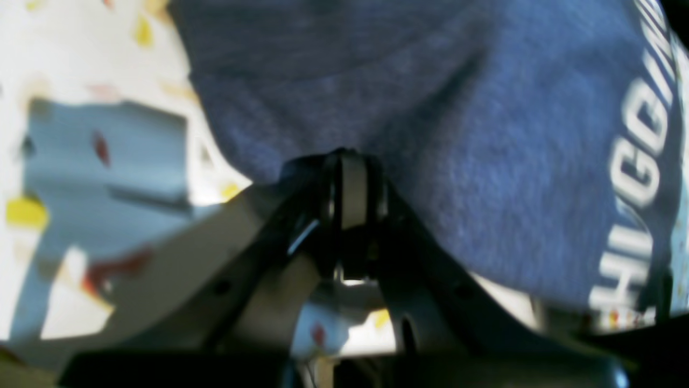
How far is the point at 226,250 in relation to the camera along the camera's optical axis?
0.103 meters

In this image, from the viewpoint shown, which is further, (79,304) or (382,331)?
(382,331)

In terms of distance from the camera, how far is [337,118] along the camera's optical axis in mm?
121

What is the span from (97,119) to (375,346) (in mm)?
130

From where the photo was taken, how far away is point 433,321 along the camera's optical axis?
64 millimetres

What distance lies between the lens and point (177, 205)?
9.8 centimetres

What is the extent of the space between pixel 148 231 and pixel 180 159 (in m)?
0.026

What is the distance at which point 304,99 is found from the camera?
0.116 m

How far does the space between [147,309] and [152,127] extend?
0.059 m

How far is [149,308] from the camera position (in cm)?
9.3

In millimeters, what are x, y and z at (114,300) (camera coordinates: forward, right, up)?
(90, -73, -32)

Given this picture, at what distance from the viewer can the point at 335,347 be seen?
0.118 meters

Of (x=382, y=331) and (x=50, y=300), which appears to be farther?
(x=382, y=331)

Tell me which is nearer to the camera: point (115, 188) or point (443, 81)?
point (115, 188)

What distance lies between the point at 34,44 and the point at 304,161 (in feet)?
0.288

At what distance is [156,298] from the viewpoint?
94mm

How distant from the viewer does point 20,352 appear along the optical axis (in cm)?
8.0

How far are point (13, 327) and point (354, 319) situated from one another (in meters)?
0.106

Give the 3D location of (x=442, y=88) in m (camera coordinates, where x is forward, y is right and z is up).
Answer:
(0.138, 0.044, 0.051)

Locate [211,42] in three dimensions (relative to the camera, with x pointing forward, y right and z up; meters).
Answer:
(0.105, -0.050, 0.056)

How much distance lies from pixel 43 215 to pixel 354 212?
92mm
